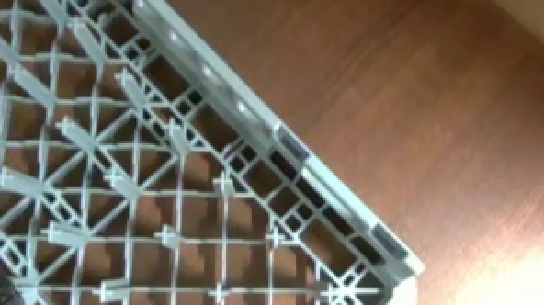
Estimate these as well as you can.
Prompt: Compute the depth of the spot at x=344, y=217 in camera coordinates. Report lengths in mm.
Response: Depth: 468mm.

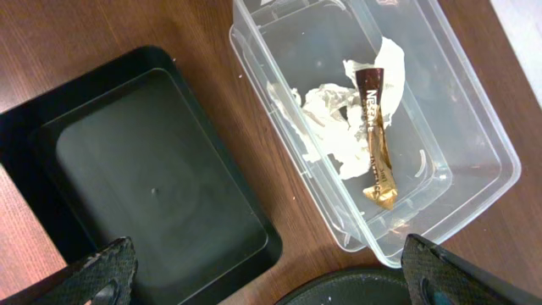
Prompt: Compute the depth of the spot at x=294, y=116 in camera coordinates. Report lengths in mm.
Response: Depth: 286mm.

